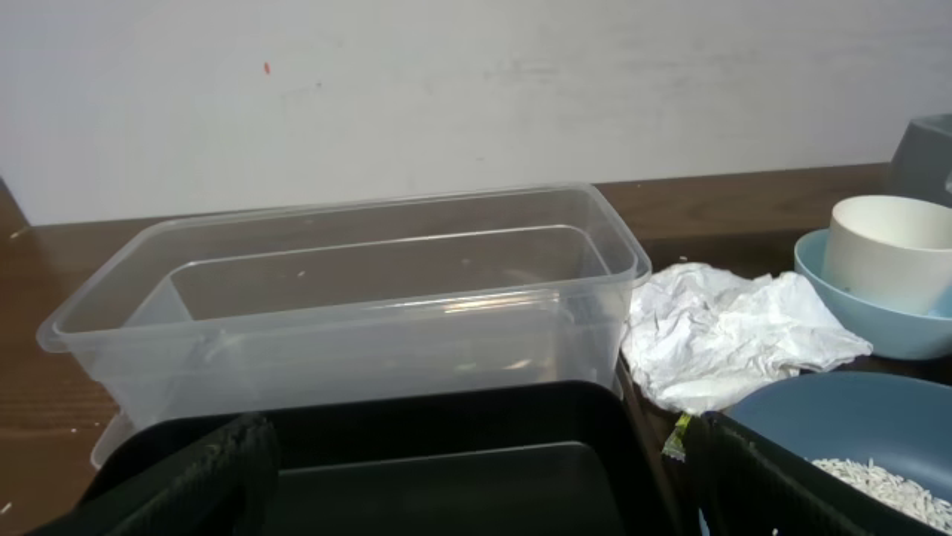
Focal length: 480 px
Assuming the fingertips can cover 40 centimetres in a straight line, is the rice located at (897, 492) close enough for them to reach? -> Yes
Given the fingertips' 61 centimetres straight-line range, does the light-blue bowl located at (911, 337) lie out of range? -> No
